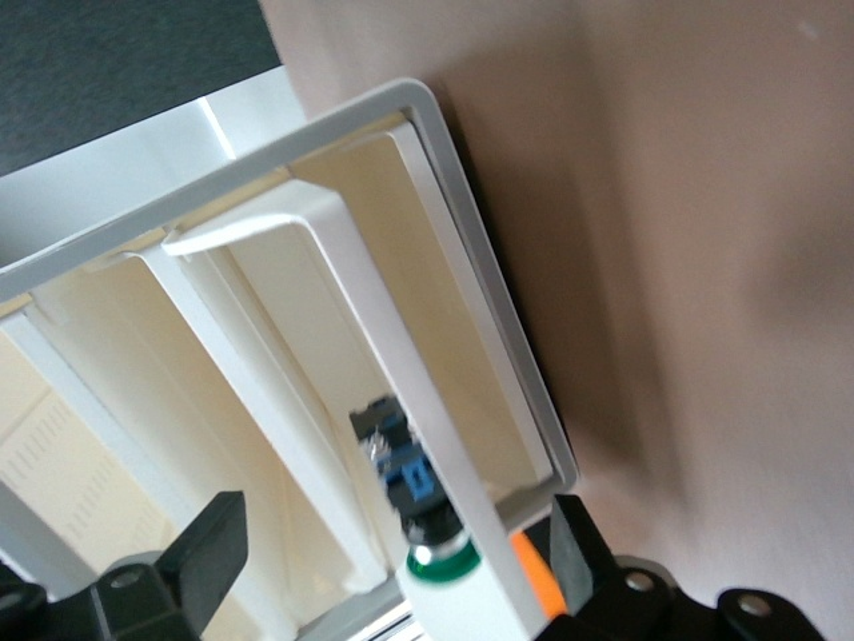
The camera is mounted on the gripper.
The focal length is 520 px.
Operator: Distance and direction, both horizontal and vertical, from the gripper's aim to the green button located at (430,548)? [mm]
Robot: 10 mm right, 35 mm down
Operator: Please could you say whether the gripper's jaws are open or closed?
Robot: They are open.
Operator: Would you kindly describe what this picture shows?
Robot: A black two-fingered gripper is over a grey-rimmed container with cream and white panels inside, next to a part with a green end and black and blue sections, on a brownish surface.
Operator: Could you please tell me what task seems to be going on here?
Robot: The gripper seems to be reaching toward an open container, perhaps to handle a part in or near it.
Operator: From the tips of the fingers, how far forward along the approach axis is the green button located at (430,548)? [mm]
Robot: 48 mm
